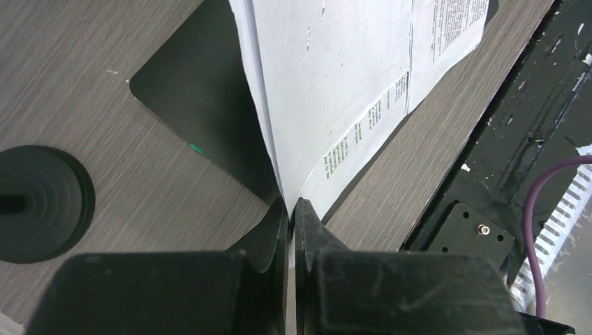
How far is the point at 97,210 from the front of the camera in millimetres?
288

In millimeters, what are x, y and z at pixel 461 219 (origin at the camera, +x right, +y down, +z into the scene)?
(161, 50, 291)

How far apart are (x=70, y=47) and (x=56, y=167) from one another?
0.122m

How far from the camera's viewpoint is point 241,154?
291mm

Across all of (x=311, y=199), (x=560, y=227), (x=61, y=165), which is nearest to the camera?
(x=311, y=199)

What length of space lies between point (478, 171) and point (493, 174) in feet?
0.053

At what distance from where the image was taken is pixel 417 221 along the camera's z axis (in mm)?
300

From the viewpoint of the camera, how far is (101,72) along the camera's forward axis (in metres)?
0.297

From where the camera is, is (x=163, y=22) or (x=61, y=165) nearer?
(x=61, y=165)

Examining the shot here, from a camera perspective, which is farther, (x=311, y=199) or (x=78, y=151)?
(x=78, y=151)

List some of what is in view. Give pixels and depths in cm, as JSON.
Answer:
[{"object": "black clipboard", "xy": [202, 104], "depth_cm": 29.4}]

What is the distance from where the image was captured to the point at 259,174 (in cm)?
29.1

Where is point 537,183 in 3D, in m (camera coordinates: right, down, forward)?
(0.223, 0.014, 0.276)

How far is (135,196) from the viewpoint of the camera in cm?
29.0

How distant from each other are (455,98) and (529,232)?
5.78 inches

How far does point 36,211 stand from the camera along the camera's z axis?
0.269m

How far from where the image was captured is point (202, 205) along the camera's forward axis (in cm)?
29.2

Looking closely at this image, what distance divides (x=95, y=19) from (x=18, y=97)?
4.22 inches
